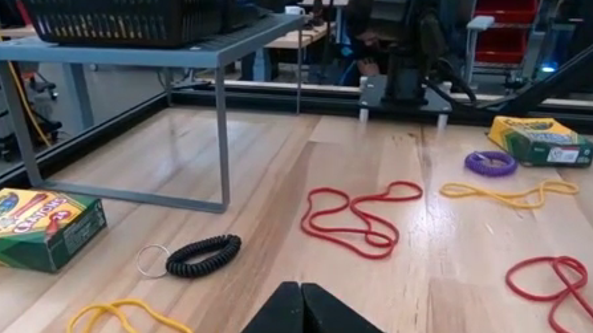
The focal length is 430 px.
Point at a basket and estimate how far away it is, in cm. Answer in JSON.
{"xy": [106, 16], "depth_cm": 32.0}
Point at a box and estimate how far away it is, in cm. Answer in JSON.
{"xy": [27, 228], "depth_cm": 31.3}
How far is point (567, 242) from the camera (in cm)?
34.0
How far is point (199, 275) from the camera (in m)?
0.304
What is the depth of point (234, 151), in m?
0.518
